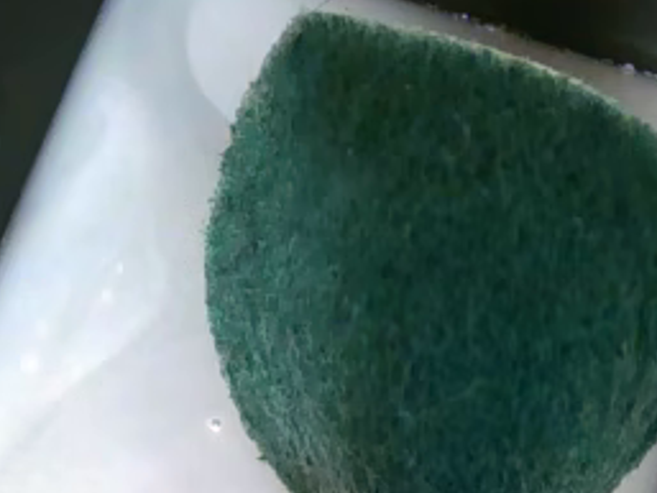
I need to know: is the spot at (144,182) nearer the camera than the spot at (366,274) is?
No
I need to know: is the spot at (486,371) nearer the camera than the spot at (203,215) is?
Yes
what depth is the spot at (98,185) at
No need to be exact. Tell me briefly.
Depth: 217 millimetres.
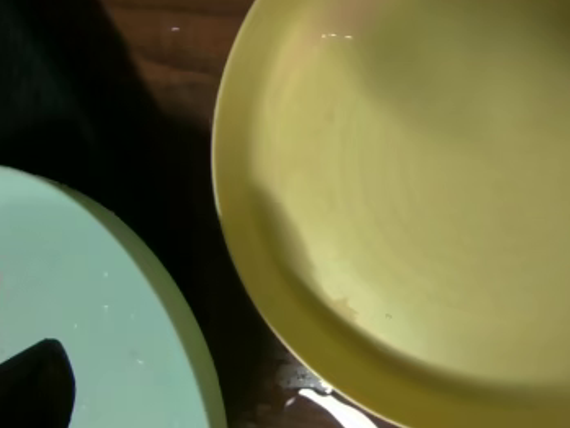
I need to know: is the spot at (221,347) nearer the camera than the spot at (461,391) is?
No
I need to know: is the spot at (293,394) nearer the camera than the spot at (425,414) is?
No
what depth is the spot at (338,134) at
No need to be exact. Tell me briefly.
Depth: 184 millimetres.
